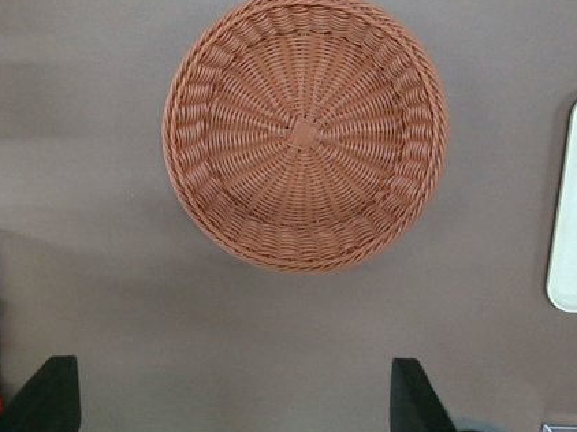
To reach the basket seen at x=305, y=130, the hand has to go right.
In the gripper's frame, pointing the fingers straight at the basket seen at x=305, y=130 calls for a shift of 4.4cm right and 5.3cm up.
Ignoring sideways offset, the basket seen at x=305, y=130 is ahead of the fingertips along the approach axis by 43.7cm.
